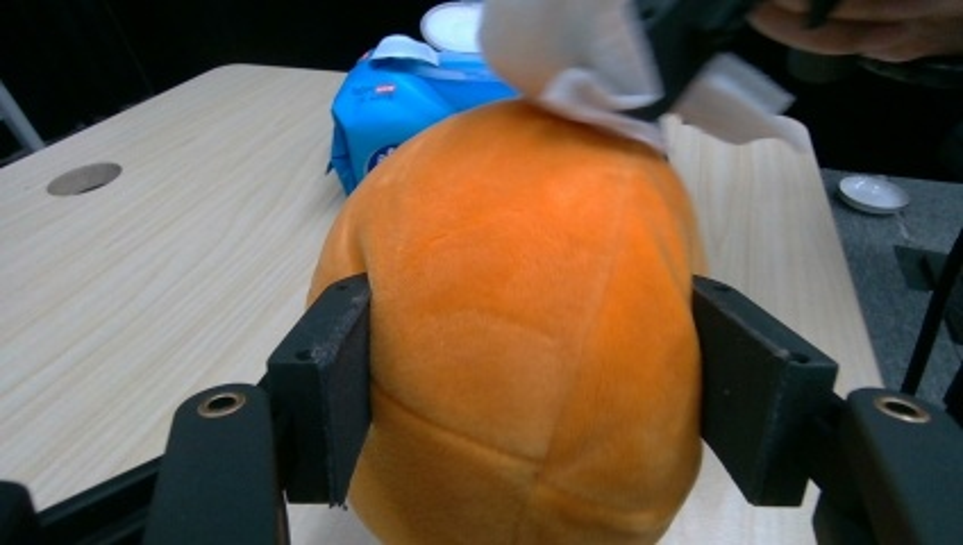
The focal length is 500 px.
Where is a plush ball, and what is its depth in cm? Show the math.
Location: (516, 225)
Endpoints: (373, 322), (691, 322)
Apparent span = 691 - 373 = 318 px
Actual span ~ 5.3 cm
Depth = focal length * actual span / apparent span = 500 * 5.3 / 318 = 8.3 cm
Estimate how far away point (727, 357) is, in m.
0.08
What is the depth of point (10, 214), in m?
0.34
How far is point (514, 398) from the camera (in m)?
0.07
